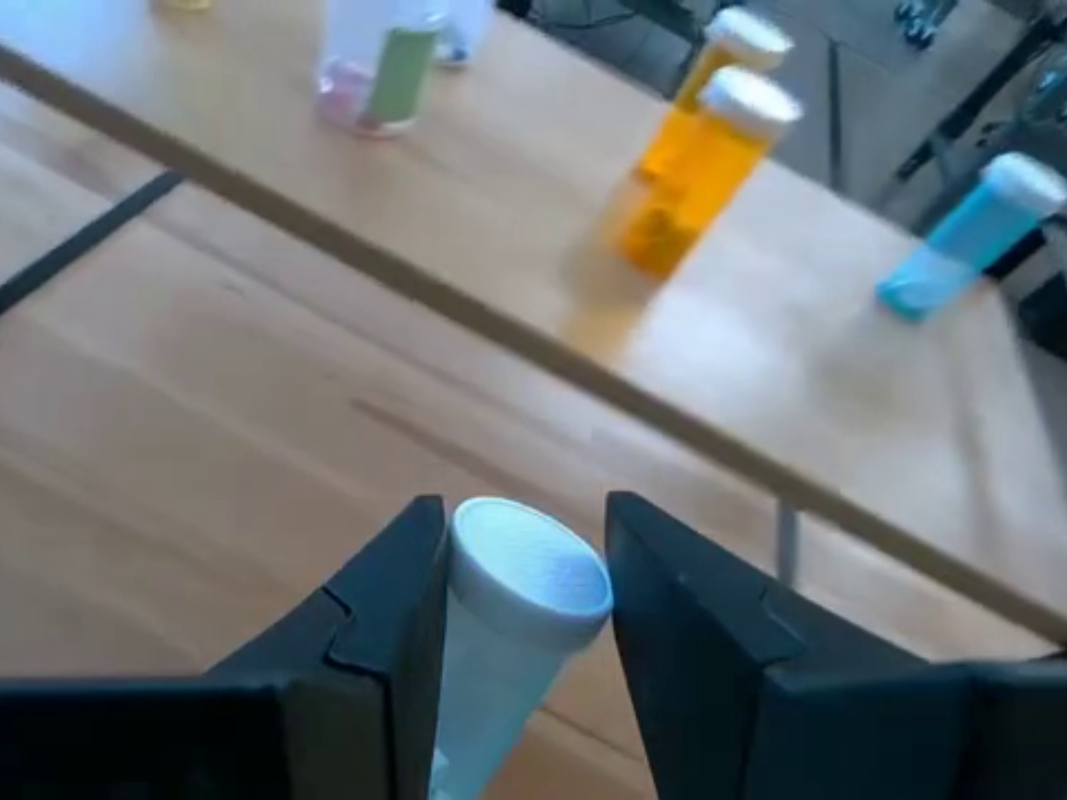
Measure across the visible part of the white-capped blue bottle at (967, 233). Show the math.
Real size ~ 2.5 cm
Endpoints: (948, 214), (995, 261)
Size in pixels = sqrt((995 - 948)**2 + (261 - 214)**2) = 66 px
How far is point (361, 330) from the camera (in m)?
0.387
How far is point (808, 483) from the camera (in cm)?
20.5
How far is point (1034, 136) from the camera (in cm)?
268.4
